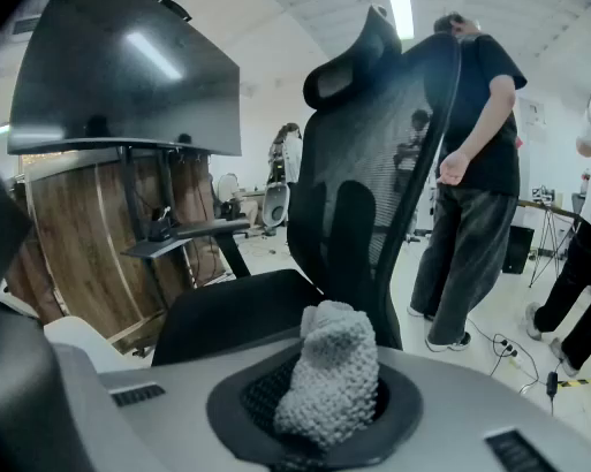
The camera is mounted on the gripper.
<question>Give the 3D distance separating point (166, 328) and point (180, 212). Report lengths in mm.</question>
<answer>~822 mm.</answer>
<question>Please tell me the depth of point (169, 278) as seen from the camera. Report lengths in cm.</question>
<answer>~88.5 cm.</answer>
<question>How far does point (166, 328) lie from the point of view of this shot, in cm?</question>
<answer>~38.6 cm.</answer>
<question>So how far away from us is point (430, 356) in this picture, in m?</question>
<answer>~0.525 m.</answer>
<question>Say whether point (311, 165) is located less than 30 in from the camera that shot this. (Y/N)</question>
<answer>Y.</answer>
